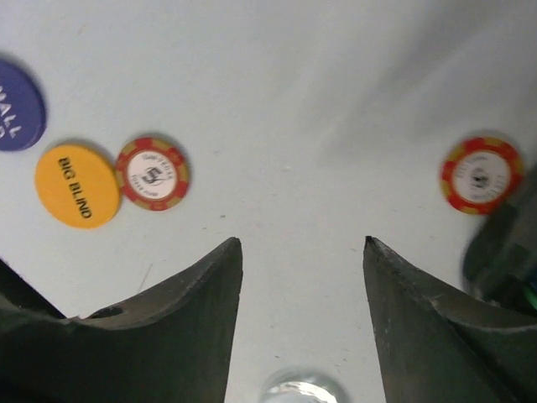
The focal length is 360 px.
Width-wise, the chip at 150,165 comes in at 1.6 inches.
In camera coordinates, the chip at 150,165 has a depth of 7.5 inches.
